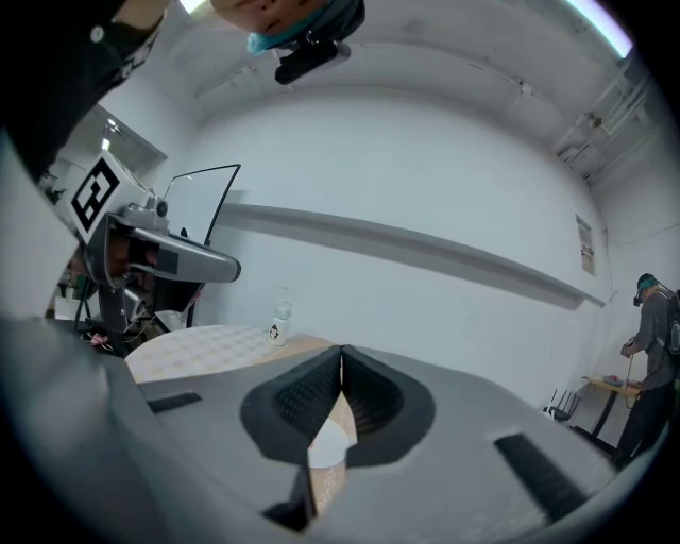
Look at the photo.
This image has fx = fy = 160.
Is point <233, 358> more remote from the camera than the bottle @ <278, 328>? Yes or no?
No
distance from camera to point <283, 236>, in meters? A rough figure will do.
Roughly 1.13 meters
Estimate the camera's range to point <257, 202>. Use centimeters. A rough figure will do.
Roughly 103 centimeters
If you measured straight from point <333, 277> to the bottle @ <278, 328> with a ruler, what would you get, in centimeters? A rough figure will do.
Roughly 45 centimeters
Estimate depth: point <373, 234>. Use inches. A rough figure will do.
Roughly 40 inches
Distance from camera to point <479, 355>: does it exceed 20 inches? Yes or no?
Yes
